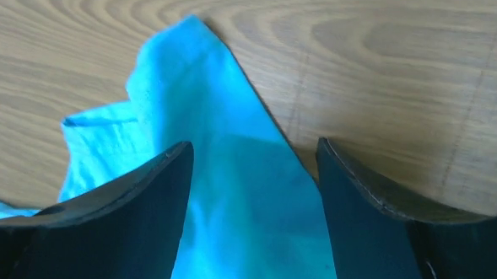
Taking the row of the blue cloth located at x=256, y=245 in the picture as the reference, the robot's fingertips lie above it.
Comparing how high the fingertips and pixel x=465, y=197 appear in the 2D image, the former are higher.
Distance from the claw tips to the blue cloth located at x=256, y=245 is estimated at 4.8 centimetres.
